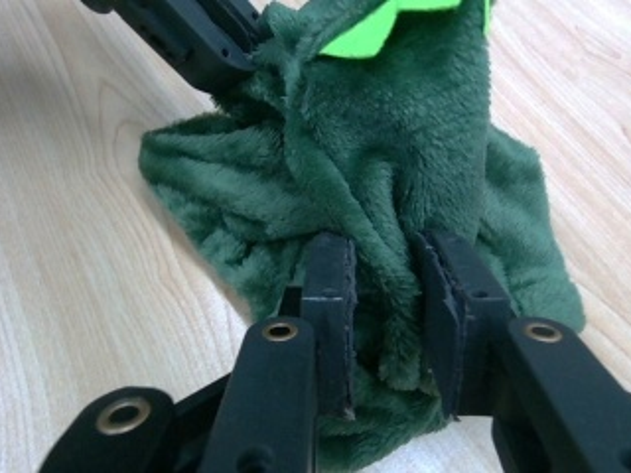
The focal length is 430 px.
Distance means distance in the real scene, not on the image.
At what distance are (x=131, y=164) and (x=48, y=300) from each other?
0.214 ft

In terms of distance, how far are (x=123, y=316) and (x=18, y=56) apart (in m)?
0.153

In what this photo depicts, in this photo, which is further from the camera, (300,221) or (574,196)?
(574,196)

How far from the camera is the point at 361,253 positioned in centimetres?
10.1

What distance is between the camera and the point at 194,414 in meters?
0.065

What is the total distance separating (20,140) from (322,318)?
186mm

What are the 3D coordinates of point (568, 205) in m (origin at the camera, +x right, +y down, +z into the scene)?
(0.123, -0.015, 0.199)

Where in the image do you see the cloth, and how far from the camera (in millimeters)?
(377, 148), 105 millimeters

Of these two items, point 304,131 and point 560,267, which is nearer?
point 304,131

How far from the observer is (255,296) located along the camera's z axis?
154 mm

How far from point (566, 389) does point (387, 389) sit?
64 mm

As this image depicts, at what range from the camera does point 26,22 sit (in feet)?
0.769

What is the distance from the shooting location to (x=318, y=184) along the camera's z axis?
4.19 inches

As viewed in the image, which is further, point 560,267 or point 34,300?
point 34,300

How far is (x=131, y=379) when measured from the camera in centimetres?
14.9

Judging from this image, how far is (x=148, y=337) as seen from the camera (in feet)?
0.514

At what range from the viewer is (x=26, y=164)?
0.628 feet

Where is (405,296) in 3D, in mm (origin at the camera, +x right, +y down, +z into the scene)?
(20, 14, 95)
